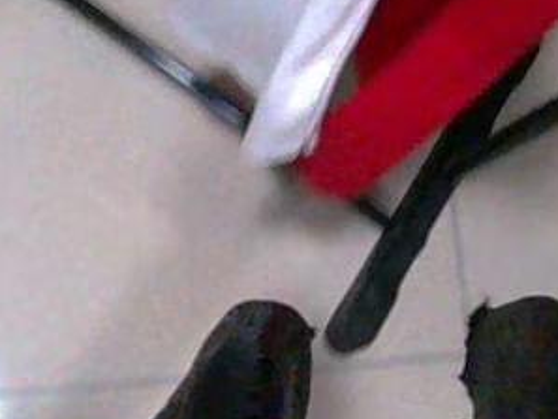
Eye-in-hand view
> Along the viewing direction, how far away is the point at (x=162, y=194)? Use a full sentence.
From where the picture was taken, the point at (x=162, y=194) is about 68.6 cm away.
> Along the viewing direction, how far away is the point at (x=365, y=322)? Use a full sentence.
From where the picture was taken, the point at (x=365, y=322) is about 68.5 cm away.
> Along the viewing direction, how far away is the point at (x=96, y=215)? Use a full sentence.
From where the picture was taken, the point at (x=96, y=215) is about 67.5 cm away.
